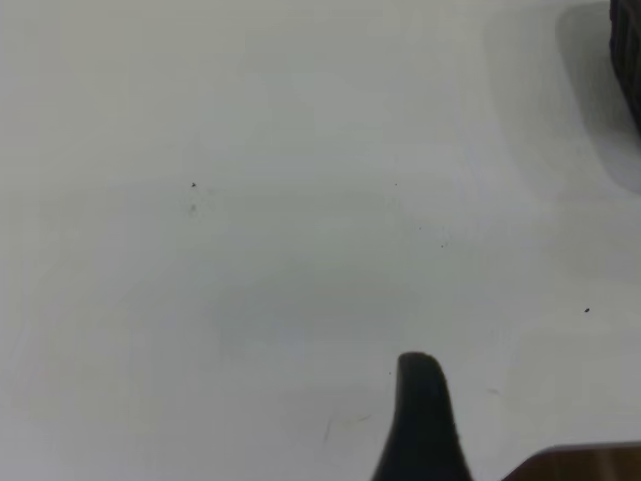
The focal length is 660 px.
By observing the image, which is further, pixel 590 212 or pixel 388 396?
pixel 590 212

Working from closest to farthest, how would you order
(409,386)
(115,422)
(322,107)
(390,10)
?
(409,386) < (115,422) < (322,107) < (390,10)

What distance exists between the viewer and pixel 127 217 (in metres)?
0.497

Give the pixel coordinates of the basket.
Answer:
(638, 60)

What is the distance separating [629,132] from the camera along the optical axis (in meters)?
0.531

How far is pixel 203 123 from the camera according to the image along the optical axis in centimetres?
54.0

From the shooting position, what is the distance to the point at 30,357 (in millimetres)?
444

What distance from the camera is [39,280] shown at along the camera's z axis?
1.549 ft

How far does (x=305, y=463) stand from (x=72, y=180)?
0.280 meters

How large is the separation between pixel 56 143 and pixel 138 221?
0.103 meters

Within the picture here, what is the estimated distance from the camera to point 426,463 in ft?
0.292

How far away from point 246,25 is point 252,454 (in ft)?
1.224

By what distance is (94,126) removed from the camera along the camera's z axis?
53.9cm

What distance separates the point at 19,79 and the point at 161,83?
120mm

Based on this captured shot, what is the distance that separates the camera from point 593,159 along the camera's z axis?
20.44 inches

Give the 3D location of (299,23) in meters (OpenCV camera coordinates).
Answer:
(-0.019, -0.194, 0.594)

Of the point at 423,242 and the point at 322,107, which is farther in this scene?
the point at 322,107

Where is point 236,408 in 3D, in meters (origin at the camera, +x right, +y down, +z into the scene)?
(-0.055, 0.109, 0.427)
